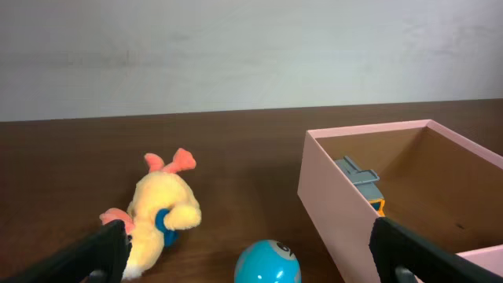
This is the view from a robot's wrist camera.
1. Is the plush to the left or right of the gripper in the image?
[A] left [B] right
A
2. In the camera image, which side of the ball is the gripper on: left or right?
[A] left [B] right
A
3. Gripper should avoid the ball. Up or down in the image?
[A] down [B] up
B
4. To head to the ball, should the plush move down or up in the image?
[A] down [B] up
A
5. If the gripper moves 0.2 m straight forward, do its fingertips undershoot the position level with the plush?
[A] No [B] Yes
A
